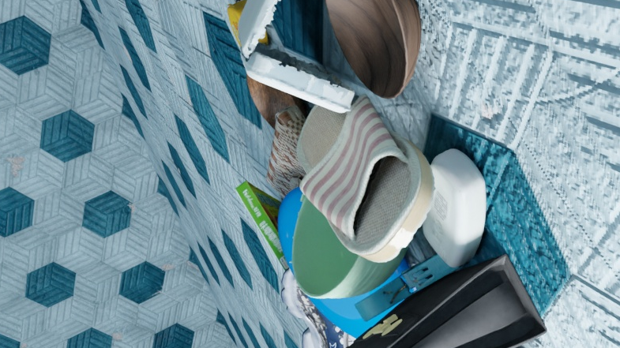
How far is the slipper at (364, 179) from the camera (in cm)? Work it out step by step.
Edge pixels: (305, 121), (416, 232)
Physical size parallel to the image plane ~ 14.0 cm
Size in pixels = sqrt((416 - 305)**2 + (232 - 121)**2) = 157 px
Focal length ~ 720 px
Depth = focal length * physical size / size in pixels = 720 * 14.0 / 157 = 64.2 cm
